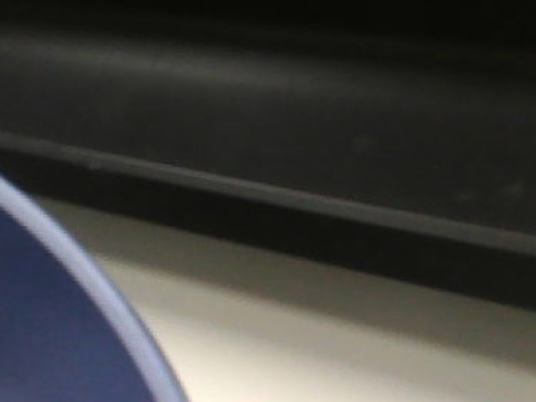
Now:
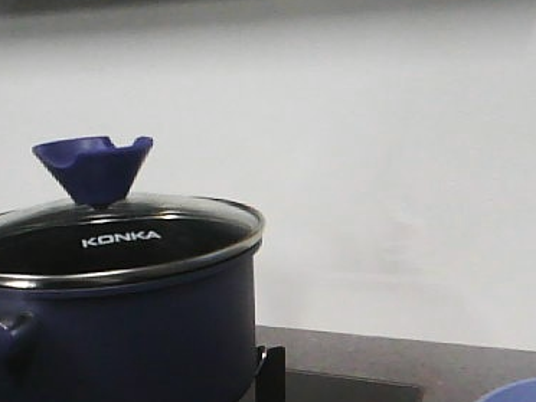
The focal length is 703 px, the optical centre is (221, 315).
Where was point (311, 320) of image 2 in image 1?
out of view
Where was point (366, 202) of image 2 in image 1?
out of view
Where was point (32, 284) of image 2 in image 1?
out of view
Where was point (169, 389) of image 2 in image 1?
out of view
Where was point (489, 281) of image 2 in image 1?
out of view
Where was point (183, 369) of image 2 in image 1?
out of view
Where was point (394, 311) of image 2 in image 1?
out of view
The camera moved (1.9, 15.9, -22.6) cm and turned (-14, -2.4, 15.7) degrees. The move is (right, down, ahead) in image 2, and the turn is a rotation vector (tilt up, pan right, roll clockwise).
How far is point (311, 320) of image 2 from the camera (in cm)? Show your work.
Same point in image 1: out of view, so can't triangulate
Depth by eye ≈ 64.7 cm
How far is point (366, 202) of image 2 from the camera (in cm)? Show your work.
Same point in image 1: out of view, so can't triangulate
Depth by eye ≈ 59.4 cm
